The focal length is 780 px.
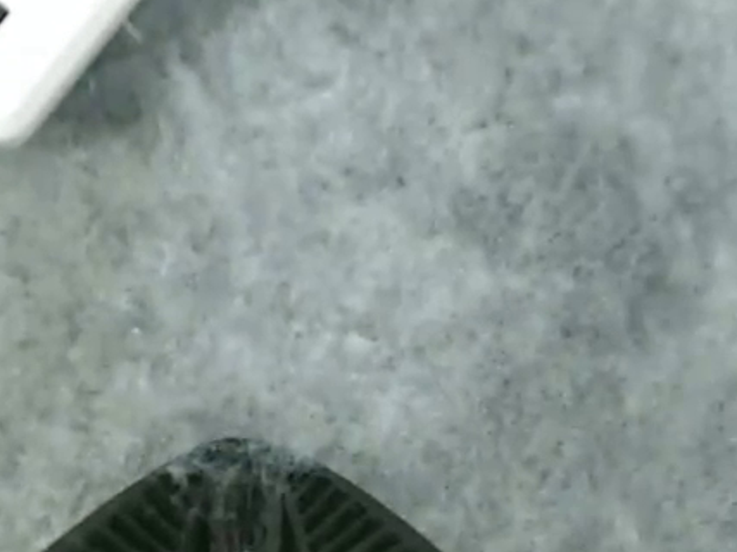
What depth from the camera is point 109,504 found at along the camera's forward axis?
0.327ft

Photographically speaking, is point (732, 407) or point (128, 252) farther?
point (732, 407)

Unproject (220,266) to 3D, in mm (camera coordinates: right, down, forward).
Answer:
(-21, -1, 109)

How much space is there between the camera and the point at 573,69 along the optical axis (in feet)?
0.38

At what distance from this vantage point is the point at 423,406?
0.390ft

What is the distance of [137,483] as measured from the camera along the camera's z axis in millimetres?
106

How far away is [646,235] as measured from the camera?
0.12 m

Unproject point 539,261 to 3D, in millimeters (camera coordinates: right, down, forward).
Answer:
(25, -2, 119)

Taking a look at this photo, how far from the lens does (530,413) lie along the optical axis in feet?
0.40

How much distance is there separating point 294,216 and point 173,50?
2.7 cm

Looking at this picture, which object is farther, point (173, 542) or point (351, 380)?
point (351, 380)

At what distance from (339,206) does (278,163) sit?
0.01m

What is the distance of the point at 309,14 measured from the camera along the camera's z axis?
0.352 ft

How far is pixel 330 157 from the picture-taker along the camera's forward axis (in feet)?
0.36

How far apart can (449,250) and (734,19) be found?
0.05m

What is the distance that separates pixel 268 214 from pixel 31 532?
0.06 metres

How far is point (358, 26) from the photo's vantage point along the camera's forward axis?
0.356ft

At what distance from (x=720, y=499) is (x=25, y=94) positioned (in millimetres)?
122

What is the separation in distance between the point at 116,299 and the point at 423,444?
2.01 inches

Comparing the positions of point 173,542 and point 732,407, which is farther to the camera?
point 732,407

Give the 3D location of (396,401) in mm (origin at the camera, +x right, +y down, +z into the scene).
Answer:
(4, 19, 118)
